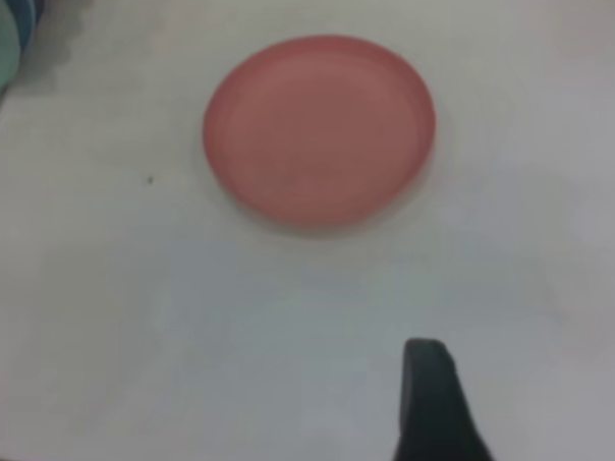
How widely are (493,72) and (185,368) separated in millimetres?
371

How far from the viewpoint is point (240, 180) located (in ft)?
1.739

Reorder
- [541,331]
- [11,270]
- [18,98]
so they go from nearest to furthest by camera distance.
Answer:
[541,331] → [11,270] → [18,98]

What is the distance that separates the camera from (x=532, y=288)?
0.466m

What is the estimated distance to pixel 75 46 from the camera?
2.094 feet

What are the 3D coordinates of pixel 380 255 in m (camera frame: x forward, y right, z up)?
(0.491, 0.058, -0.020)

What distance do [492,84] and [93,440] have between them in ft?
1.443

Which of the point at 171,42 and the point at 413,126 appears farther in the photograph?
the point at 171,42

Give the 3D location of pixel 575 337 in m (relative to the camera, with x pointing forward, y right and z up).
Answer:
(0.446, 0.190, -0.076)

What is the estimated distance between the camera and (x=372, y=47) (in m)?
0.574

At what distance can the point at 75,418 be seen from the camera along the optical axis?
1.499ft

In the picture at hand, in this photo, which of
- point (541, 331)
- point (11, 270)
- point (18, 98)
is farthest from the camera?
point (18, 98)

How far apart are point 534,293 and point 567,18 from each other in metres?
0.283

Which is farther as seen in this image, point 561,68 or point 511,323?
point 561,68

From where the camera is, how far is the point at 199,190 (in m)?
0.539

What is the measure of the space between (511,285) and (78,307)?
1.110ft

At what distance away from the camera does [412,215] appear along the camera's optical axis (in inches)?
19.89

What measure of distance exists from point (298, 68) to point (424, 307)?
0.849 feet

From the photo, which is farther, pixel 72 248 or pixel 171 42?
pixel 171 42

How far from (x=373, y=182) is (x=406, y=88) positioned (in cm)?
10.0

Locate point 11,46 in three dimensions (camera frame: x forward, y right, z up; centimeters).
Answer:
(58.1, -27.7, 17.3)

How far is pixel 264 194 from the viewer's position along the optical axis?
0.521m

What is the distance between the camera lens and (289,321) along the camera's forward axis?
1.556 feet
